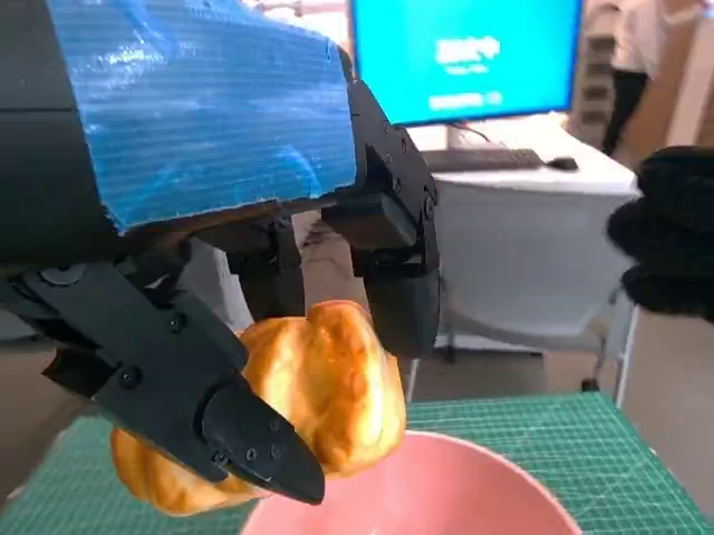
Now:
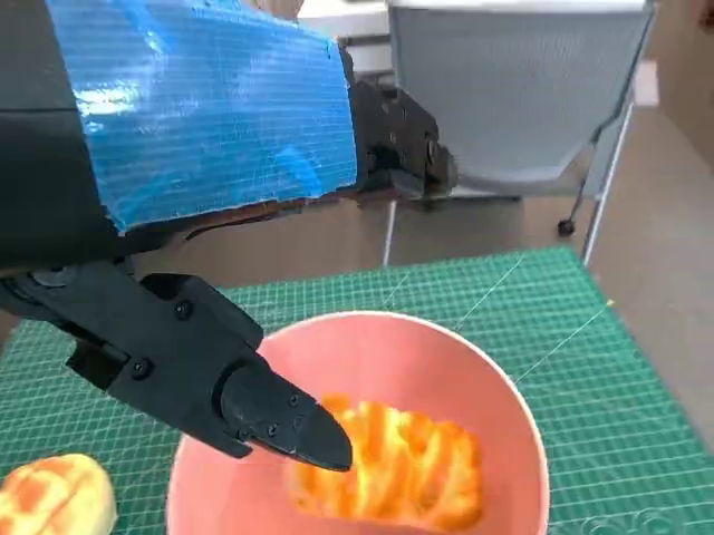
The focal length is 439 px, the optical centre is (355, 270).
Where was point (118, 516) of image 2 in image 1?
out of view
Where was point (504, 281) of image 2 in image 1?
[544, 422]
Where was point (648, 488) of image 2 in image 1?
out of view
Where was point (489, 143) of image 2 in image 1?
[511, 298]
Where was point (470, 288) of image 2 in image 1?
[510, 426]
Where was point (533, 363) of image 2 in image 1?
[582, 507]
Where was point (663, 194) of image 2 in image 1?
[685, 361]
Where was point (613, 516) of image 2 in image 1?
out of view
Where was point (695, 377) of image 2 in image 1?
out of view
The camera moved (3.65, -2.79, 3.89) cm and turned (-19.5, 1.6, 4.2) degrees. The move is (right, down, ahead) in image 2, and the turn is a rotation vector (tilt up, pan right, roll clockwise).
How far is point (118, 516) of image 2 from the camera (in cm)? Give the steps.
Same point in image 1: out of view, so can't triangulate
Depth by eye ≈ 31.3 cm
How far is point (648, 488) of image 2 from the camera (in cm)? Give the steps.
Same point in image 1: out of view, so can't triangulate
Depth by eye ≈ 29.7 cm
